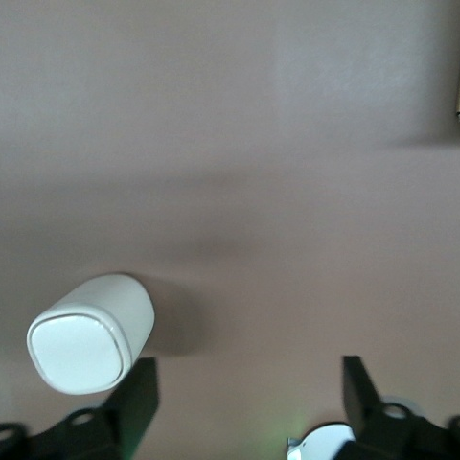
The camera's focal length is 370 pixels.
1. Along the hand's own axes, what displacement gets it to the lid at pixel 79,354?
Go 25.3 cm left, 15.1 cm down and 31.1 cm forward.
